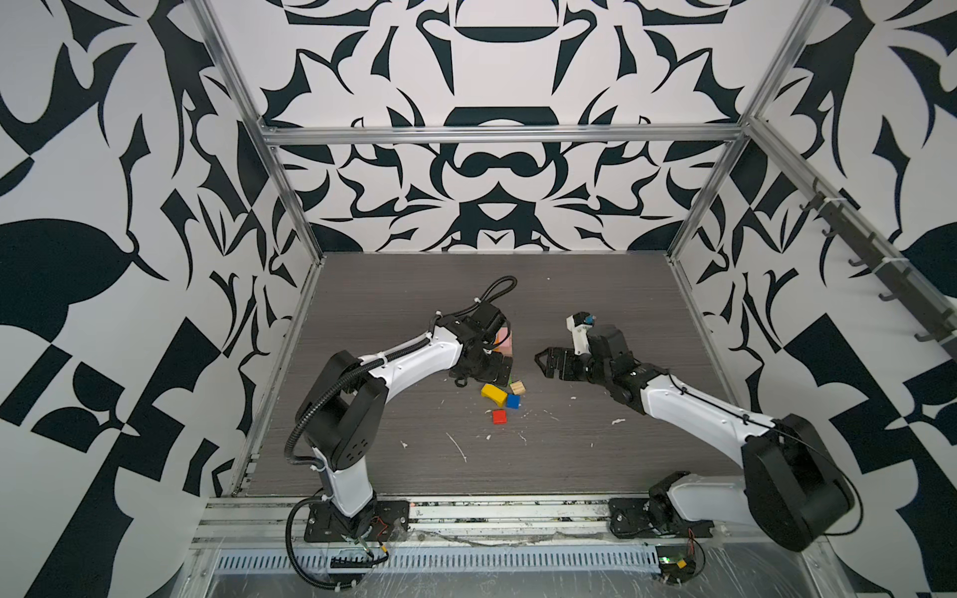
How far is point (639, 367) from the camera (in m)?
0.665
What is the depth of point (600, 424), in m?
0.881
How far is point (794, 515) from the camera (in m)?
0.415
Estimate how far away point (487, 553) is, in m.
0.721
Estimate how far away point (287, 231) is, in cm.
112.4
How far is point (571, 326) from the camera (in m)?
0.820
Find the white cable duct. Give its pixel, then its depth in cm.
(582, 559), 71.5 cm
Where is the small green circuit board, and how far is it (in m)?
(677, 564), 0.714 m
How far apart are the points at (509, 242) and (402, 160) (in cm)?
42.6
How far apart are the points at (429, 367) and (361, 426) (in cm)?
14.6
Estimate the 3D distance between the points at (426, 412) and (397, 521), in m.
0.231
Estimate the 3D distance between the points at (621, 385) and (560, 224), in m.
0.667
